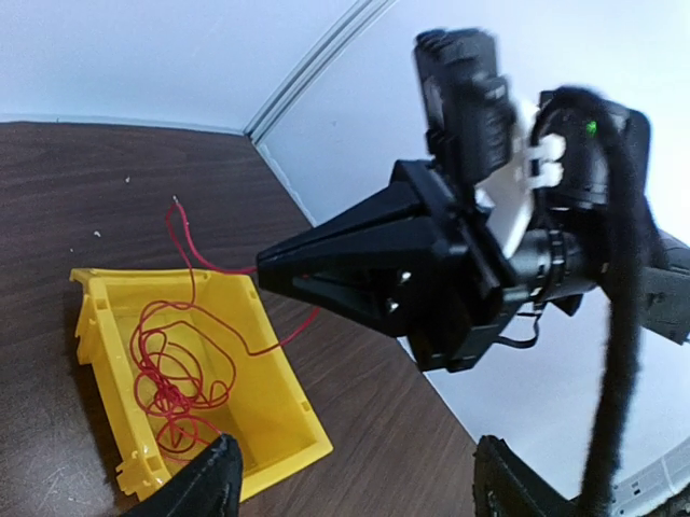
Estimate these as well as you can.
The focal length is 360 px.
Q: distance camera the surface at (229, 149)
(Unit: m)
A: That's 0.50 metres.
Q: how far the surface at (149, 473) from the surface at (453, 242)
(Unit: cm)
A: Somewhere around 17 centimetres.
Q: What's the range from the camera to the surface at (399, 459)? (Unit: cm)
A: It's roughly 37 centimetres from the lens.
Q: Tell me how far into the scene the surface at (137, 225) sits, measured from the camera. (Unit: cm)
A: That's 30 centimetres.
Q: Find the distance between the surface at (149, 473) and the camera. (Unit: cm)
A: About 13 centimetres.
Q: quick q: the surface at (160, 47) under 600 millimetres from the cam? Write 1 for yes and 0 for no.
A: 1
